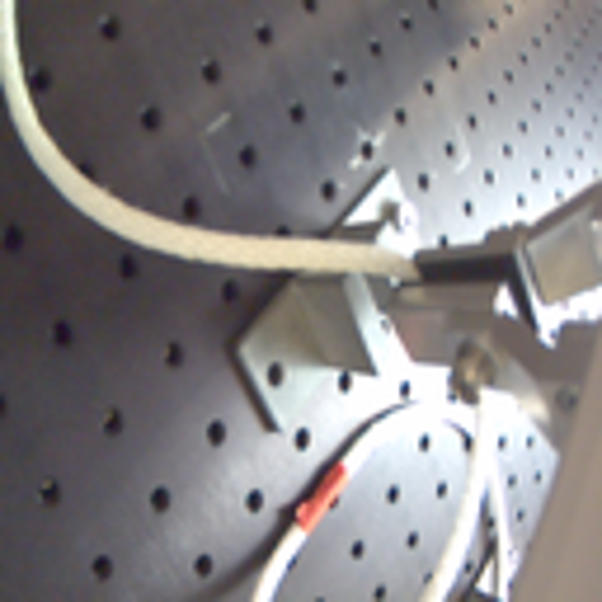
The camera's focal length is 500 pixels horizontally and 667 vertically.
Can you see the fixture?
yes
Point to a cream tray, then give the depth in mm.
I can't tell, because I don't see any cream tray.
